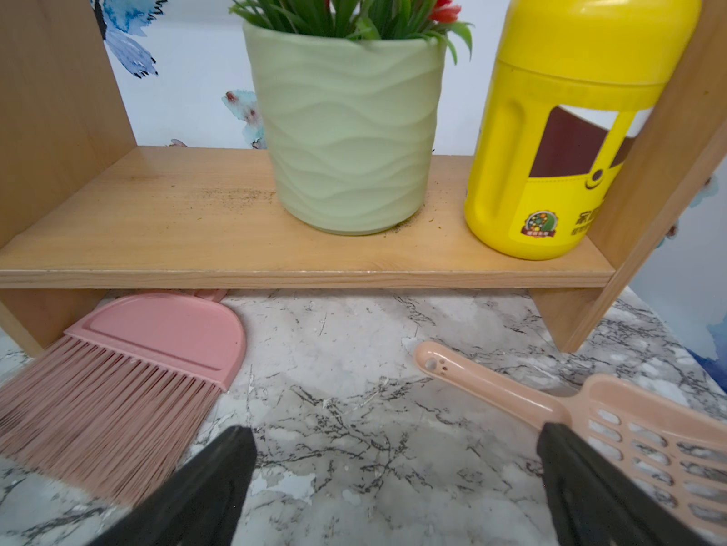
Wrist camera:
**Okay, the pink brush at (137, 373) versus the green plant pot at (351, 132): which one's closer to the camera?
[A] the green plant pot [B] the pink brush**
[A]

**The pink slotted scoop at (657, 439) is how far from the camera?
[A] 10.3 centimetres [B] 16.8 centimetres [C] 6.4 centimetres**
[B]

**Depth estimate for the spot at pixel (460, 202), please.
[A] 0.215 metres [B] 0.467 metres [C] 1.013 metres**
[A]

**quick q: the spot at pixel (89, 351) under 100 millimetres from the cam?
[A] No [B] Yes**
[A]

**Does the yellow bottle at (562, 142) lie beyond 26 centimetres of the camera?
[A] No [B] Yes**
[A]

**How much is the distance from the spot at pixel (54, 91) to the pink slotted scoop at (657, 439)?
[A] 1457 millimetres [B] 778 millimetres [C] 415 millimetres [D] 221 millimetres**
[C]

